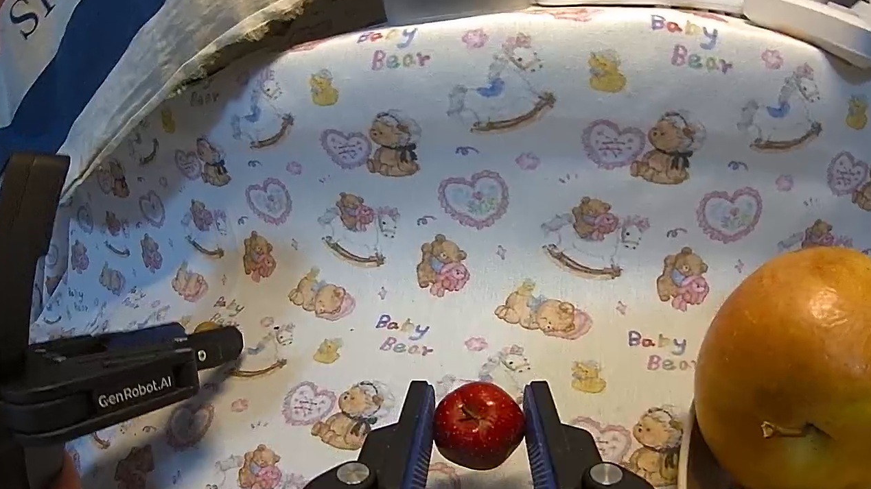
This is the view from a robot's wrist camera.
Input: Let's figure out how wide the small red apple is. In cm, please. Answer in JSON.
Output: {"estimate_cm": 2.5}
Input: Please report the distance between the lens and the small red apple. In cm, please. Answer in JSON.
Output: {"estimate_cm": 11.1}
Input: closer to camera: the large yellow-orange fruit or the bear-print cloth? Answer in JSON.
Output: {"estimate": "large yellow-orange fruit"}
